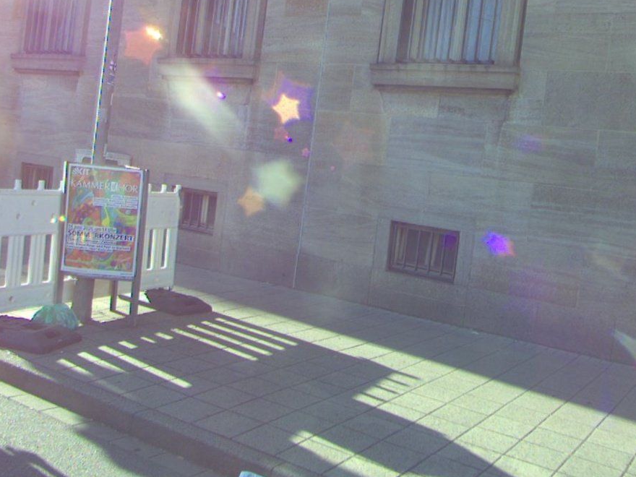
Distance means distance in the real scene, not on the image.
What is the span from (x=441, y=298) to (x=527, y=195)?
4.46 ft

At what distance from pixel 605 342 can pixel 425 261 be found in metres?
2.05

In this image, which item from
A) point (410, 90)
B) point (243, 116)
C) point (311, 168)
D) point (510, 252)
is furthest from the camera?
point (243, 116)

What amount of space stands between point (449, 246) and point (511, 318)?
1.04 metres

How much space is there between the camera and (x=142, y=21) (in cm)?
997

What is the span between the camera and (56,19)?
37.4 feet

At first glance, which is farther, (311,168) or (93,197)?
(311,168)

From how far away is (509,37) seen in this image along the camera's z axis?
6973 millimetres

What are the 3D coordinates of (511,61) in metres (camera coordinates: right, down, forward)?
(1.93, -1.70, 6.92)

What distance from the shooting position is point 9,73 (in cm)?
1174

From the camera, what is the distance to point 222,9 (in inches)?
377

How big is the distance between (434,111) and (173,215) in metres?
2.88

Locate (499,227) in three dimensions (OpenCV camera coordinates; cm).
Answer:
(182, -11, 704)

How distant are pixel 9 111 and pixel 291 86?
5647 millimetres

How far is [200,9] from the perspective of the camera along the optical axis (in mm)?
9602

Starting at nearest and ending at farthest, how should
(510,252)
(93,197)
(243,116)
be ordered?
(93,197) → (510,252) → (243,116)

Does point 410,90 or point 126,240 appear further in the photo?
point 410,90

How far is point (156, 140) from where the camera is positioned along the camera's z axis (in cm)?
980

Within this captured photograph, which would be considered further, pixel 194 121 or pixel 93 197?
pixel 194 121

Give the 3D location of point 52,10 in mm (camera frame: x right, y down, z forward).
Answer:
(-4099, -3406, 11110)

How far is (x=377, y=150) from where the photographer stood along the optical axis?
785 cm

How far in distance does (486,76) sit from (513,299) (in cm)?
216

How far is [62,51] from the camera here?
35.9 feet
